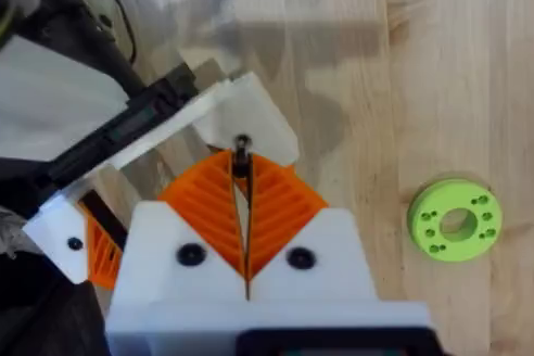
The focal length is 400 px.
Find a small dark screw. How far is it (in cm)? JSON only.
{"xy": [299, 256], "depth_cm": 14.0}
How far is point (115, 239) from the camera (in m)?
0.26
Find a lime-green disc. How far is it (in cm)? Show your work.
Pixel: (450, 245)
Edges: (408, 220), (501, 220)
Size in the image = 501 - 408 = 93 px
Real size ≈ 9.1 cm
Distance = focal length * real size / size in the image = 400 * 9.1 / 93 = 39.1 cm
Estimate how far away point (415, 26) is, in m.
0.37
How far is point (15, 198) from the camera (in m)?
1.32
